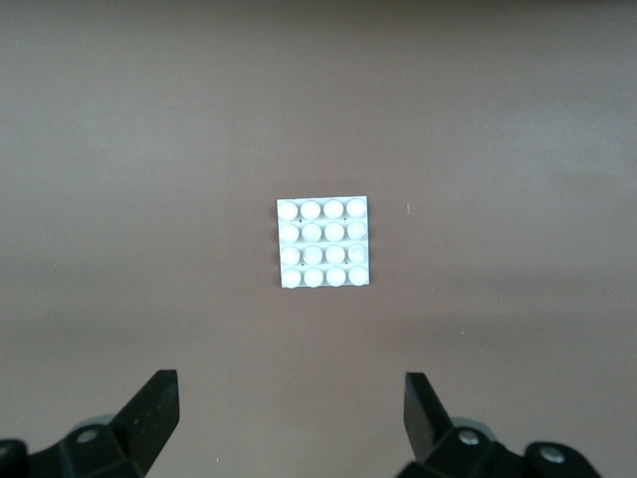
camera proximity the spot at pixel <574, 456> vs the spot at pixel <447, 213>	the spot at pixel <574, 456>
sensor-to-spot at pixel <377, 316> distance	570mm
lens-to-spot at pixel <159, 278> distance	569mm
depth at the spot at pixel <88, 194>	556mm
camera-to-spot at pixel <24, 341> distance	584mm
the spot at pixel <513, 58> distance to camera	523mm
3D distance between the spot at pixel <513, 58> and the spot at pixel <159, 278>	590mm
